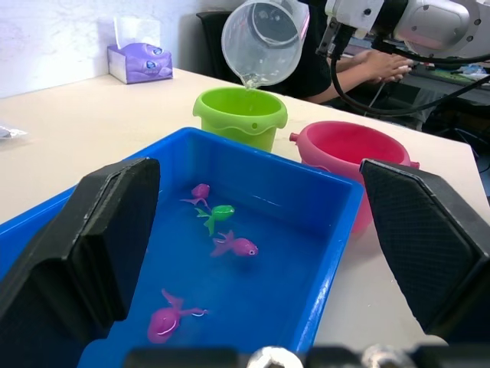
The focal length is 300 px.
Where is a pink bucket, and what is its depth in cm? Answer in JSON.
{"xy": [334, 147], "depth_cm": 35.2}
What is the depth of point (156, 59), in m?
0.684
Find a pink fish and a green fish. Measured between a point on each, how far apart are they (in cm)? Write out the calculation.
Pink fish: at (243, 248), depth ≈ 26.6 cm
Green fish: at (220, 212), depth ≈ 29.1 cm
Offset in the image plane ≈ 3.8 cm
Depth offset = 29.1 - 26.6 = 2.5 cm
Total distance = √(offset in the image plane² + depth offset²) = √(3.8² + 2.5²) = 4.5 cm
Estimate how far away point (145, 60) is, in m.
0.667
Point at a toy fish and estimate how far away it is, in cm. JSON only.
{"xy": [200, 192], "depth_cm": 32.4}
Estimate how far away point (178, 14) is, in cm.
82.8
